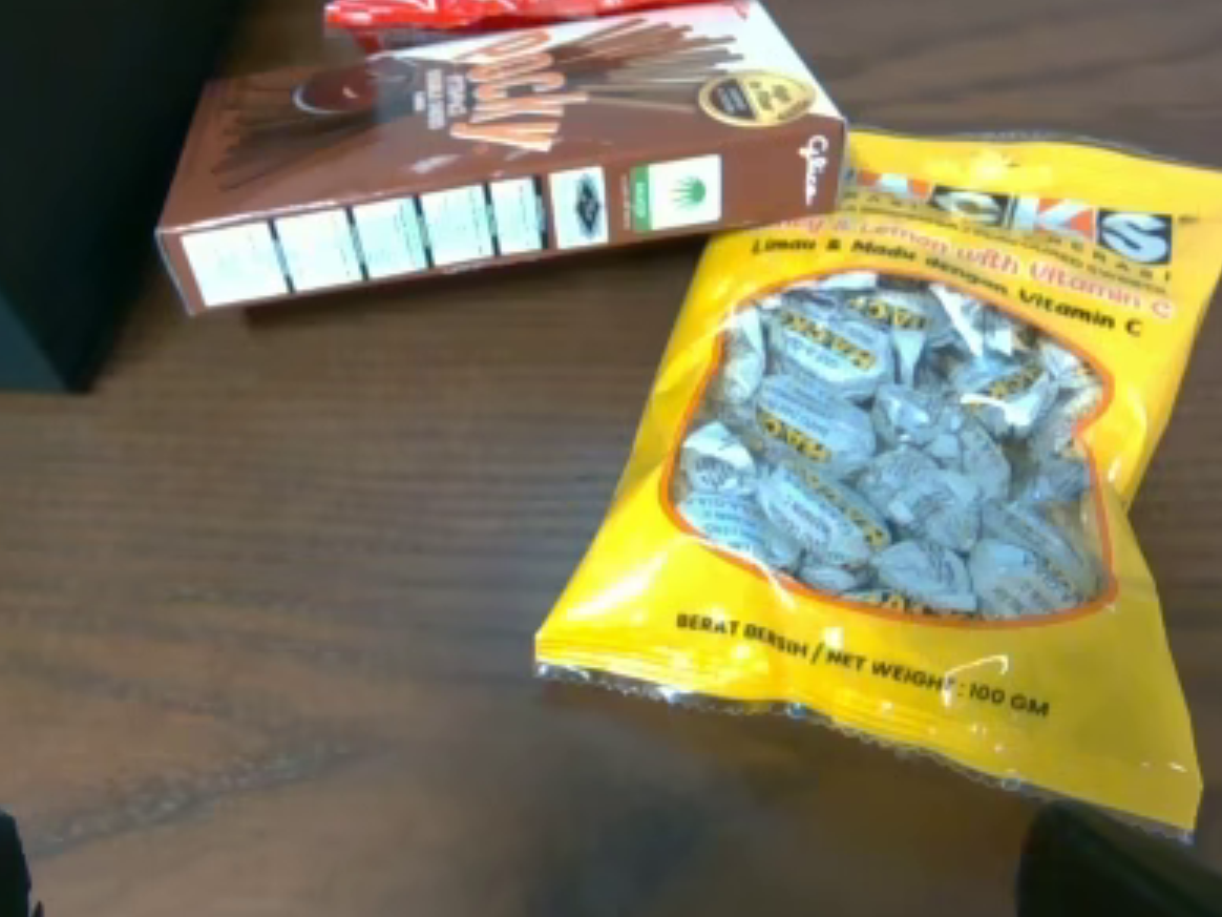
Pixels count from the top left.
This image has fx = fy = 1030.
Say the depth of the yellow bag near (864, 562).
Roughly 7.0 in from the viewpoint.

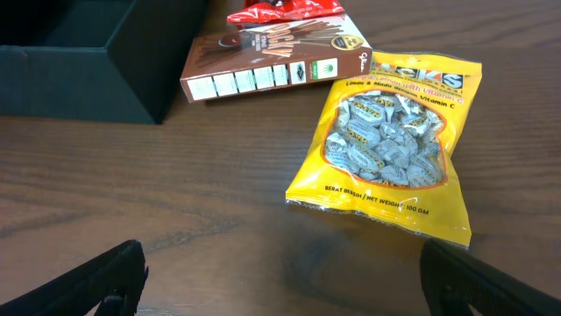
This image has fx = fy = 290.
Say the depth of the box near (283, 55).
Roughly 8.6 in from the viewpoint.

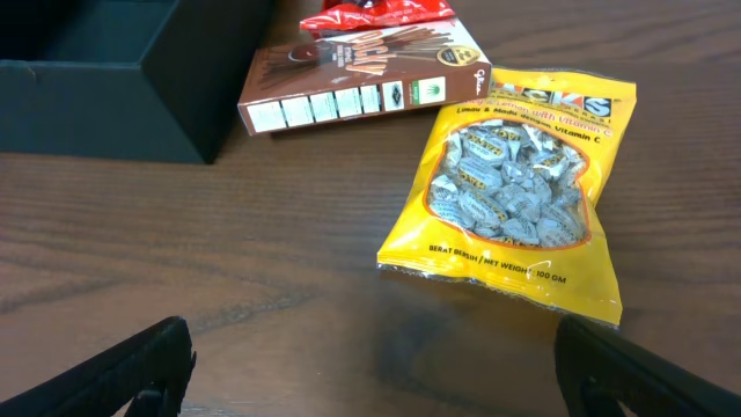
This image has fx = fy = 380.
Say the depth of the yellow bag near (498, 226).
Roughly 7.0 in from the viewpoint.

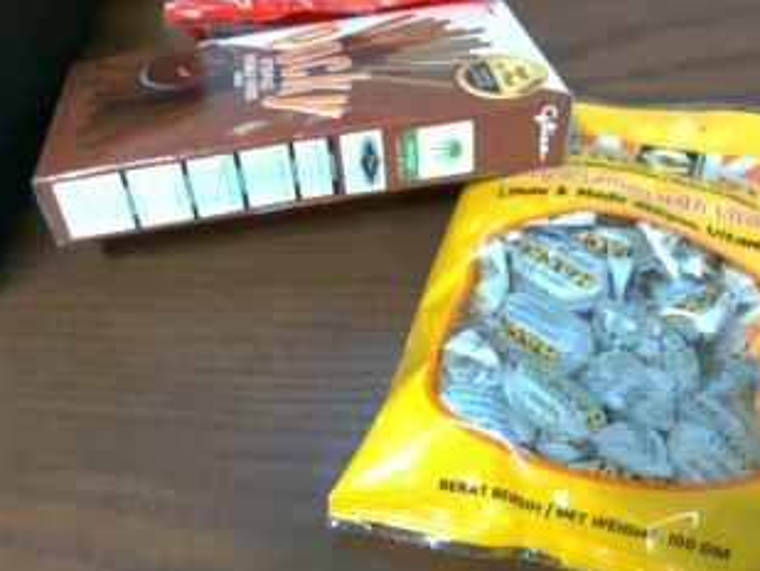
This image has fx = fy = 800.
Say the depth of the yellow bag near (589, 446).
Roughly 7.0 in from the viewpoint.

